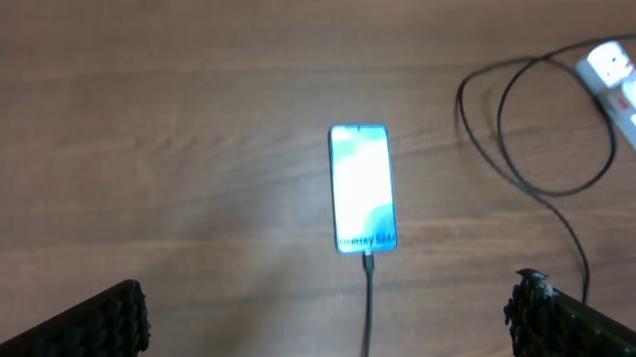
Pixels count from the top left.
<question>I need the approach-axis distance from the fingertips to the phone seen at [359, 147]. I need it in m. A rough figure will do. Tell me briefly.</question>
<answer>Roughly 0.35 m ahead of the tips.</answer>
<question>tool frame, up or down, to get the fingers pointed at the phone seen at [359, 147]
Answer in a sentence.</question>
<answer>It's down.</answer>
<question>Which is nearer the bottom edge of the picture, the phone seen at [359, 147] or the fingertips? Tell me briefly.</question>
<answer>The fingertips are nearer the bottom of the picture than the phone seen at [359, 147].</answer>
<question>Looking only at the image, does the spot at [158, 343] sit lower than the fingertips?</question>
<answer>Yes.</answer>
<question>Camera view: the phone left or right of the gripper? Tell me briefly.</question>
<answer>Right.</answer>
